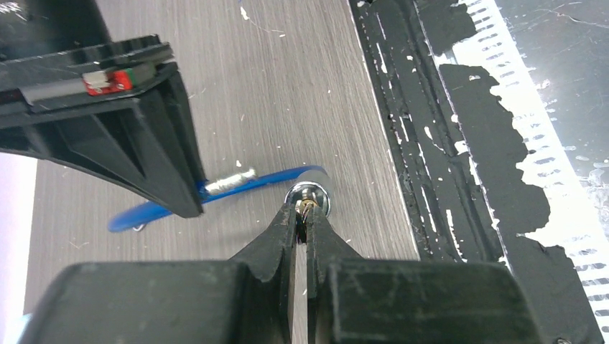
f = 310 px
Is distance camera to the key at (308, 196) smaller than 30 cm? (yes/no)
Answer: Yes
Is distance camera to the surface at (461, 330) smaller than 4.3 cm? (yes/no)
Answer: Yes
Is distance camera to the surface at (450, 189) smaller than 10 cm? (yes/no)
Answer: No
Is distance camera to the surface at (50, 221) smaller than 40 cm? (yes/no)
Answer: No
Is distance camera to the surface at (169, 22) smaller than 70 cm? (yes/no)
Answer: Yes
